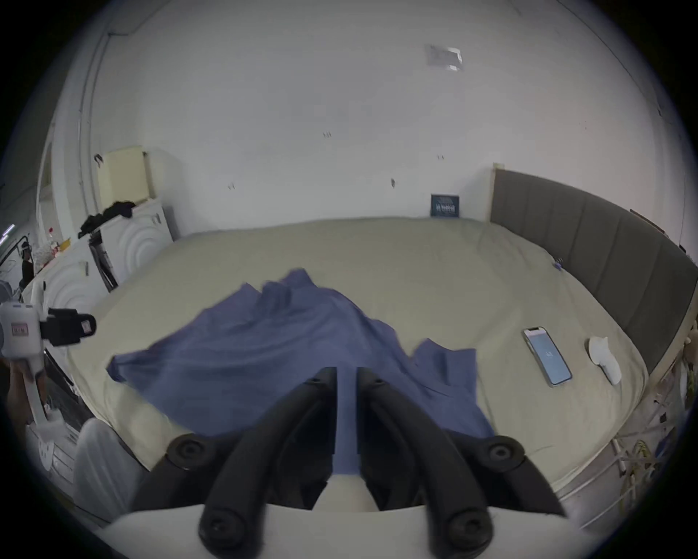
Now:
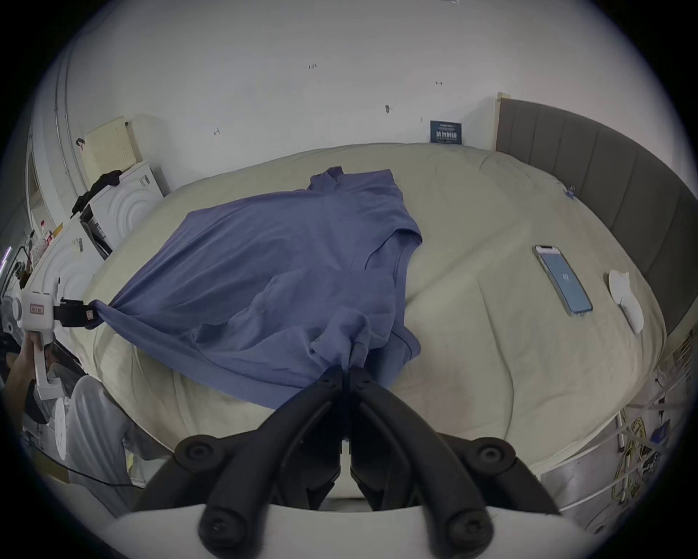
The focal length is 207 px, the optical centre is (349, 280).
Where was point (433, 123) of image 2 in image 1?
[433, 197]
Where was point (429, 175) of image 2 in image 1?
[433, 261]
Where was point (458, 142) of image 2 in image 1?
[456, 215]
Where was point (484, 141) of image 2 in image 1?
[480, 212]
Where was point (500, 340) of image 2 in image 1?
[490, 415]
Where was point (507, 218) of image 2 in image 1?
[500, 305]
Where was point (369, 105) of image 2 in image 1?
[376, 178]
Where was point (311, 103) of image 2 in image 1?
[323, 172]
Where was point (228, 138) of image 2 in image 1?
[241, 194]
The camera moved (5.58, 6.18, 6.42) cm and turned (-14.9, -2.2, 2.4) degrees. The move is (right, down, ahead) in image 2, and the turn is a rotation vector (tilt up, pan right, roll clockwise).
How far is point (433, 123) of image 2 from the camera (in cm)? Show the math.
Match in image 1: (433, 197)
Lens distortion: too large to triangulate
Estimated depth ≈ 80.8 cm
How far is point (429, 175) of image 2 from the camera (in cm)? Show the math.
Match in image 1: (433, 261)
Lens distortion: too large to triangulate
Estimated depth ≈ 47.3 cm
